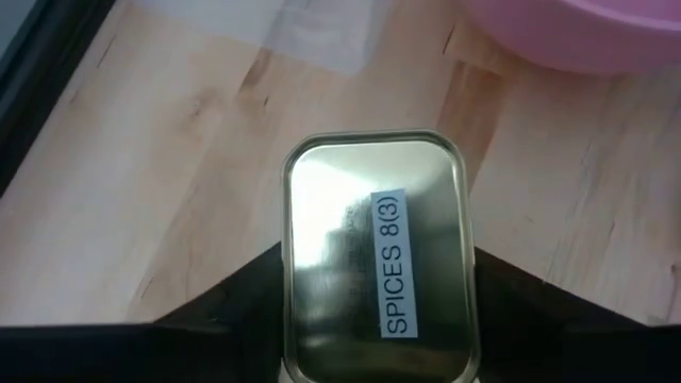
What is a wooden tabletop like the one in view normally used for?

Setting things on and working at

Compute the depth of the spot at pixel [652, 39] in camera coordinates. Answer in mm. No need to be exact.

107

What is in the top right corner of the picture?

It is part of a pink, rounded object that looks like a bowl.

What's the camera's distance to the spot at pixel [374, 152]? Answer in mm. No need to be exact.

91

I'm wondering how far the spot at pixel [374, 152] is from the spice tin at [379, 265]. Answer in mm. No need to be exact.

29

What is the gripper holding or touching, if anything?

A metal tin labelled "SPICES 8(3)"

